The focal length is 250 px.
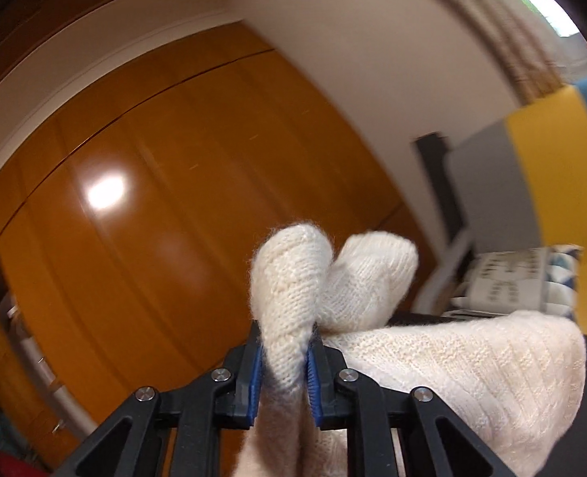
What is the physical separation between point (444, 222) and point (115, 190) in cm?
151.6

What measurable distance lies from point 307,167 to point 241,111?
17.60 inches

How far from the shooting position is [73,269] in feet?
2.448

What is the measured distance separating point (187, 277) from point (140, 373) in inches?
18.84

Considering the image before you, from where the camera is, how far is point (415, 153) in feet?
3.908

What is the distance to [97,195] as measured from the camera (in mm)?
829

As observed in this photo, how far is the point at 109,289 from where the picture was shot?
80.3 cm

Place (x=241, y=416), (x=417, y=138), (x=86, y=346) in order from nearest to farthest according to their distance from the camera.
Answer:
(x=241, y=416) < (x=86, y=346) < (x=417, y=138)

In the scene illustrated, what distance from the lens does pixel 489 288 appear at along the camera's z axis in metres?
0.652

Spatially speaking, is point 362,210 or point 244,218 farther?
point 362,210

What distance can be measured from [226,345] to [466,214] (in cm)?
117.0

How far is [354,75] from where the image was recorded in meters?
1.149

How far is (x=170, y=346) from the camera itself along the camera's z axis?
867 mm

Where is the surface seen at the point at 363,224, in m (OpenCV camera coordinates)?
(0.379, -0.081, 1.321)

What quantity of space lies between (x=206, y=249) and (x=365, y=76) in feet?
3.919

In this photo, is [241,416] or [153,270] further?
[153,270]

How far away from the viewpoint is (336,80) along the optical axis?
49.17 inches

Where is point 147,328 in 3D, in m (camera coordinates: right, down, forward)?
(-0.596, 0.357, 0.843)

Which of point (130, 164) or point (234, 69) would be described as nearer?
point (130, 164)

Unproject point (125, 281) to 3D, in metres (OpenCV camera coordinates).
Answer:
(-0.684, 0.160, 0.837)

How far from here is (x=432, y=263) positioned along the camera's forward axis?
4.907 ft

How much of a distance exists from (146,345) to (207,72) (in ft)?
4.549

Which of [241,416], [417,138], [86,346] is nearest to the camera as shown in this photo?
[241,416]
